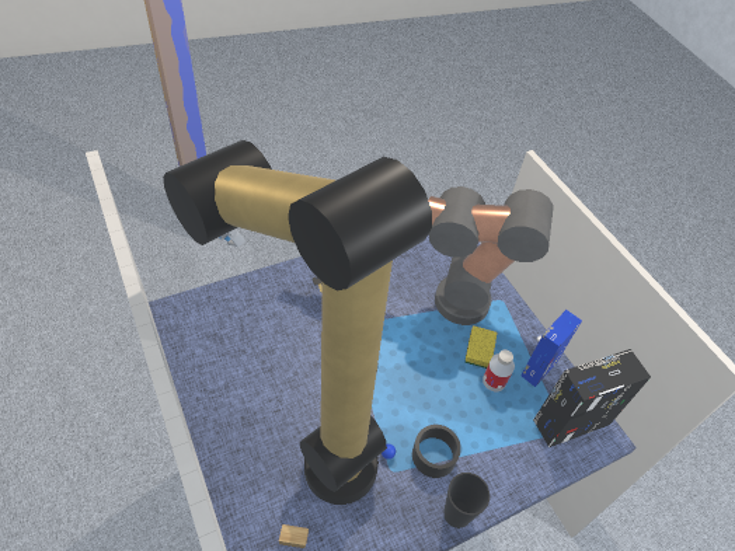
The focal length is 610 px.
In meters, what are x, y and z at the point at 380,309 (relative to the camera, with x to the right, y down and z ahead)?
(0.017, 0.042, 0.759)

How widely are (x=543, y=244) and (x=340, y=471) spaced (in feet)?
1.898

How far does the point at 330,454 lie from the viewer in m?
1.058

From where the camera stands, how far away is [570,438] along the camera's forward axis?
1.268 metres

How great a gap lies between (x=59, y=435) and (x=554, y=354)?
1765 mm

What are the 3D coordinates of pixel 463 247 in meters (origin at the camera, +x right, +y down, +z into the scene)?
(0.200, -0.059, 1.256)

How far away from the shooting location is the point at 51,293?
8.301ft

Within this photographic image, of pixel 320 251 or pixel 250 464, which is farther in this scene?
pixel 250 464

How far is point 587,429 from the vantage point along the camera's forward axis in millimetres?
1267

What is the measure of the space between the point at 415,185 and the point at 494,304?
89.3cm

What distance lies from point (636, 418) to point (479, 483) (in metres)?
0.680

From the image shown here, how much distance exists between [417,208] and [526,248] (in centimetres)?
62.1

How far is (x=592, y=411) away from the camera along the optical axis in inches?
46.37

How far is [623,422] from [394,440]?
0.737 metres

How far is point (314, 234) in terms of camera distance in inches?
25.38

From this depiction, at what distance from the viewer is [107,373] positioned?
7.623 feet

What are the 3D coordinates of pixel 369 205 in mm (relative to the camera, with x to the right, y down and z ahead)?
(2, -73, 627)

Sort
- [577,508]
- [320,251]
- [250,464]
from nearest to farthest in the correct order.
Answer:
[320,251], [250,464], [577,508]

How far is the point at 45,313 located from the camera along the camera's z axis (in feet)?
8.102

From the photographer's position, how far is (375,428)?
3.611 feet

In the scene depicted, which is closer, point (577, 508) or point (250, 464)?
point (250, 464)

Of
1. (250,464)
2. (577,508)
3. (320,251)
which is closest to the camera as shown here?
(320,251)
